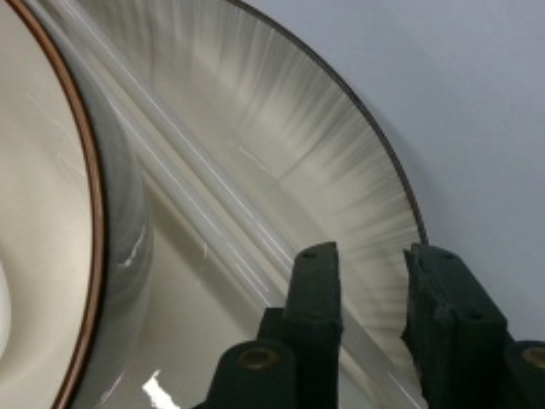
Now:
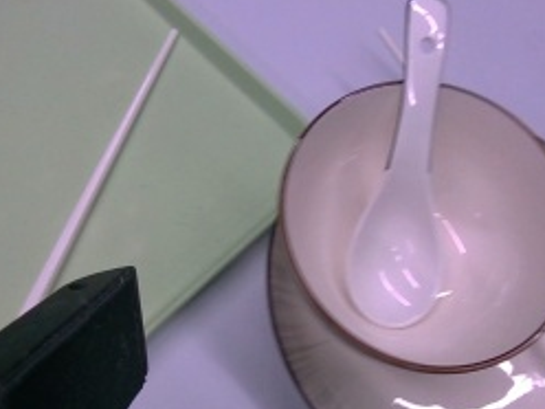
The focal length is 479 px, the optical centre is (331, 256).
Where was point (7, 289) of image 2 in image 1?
out of view
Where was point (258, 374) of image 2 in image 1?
out of view
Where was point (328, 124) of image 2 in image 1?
out of view
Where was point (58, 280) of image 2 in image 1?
out of view
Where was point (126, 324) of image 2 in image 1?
on the gripper
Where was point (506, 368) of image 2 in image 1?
out of view
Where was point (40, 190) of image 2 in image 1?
out of view
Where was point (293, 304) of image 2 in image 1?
out of view
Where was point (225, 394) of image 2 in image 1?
out of view
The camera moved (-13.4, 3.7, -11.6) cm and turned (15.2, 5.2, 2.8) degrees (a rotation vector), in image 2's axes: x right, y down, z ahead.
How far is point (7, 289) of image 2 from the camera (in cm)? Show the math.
In image 1: out of view, so can't triangulate
Depth by eye: about 20.8 cm
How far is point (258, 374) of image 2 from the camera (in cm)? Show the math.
In image 1: out of view, so can't triangulate
Depth by eye: about 21.6 cm
